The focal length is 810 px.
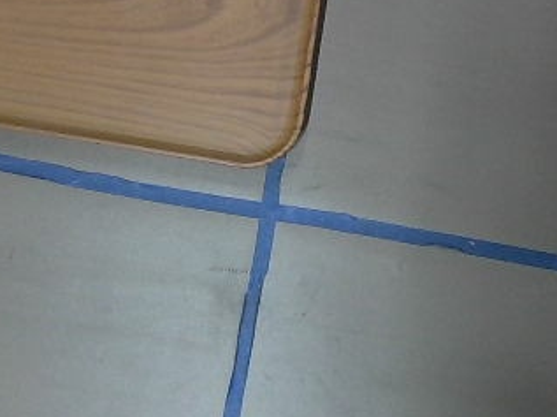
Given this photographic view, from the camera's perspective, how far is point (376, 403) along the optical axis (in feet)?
1.59

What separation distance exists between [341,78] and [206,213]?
0.371ft

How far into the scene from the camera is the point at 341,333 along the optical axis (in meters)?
0.48

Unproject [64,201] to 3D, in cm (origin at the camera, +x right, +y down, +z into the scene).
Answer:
(-12.6, -0.4, 49.8)

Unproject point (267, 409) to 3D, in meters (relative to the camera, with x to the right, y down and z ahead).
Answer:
(-0.006, 0.122, 0.490)

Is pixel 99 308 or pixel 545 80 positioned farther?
pixel 99 308

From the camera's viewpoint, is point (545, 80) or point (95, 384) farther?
point (95, 384)

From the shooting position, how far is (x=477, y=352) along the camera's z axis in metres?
0.48

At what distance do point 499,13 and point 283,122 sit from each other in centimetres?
14.1

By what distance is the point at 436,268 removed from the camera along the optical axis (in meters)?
0.48

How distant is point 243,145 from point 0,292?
171mm

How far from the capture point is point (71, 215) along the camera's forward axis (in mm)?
498

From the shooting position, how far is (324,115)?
0.48m

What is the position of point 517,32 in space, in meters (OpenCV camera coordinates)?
(0.139, -0.102, 0.469)

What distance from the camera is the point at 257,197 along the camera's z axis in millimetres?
487

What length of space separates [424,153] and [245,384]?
0.17m

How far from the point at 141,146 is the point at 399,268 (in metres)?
0.17

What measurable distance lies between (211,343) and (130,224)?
8.6 centimetres

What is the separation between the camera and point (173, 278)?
0.49 meters

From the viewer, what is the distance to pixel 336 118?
1.577 feet
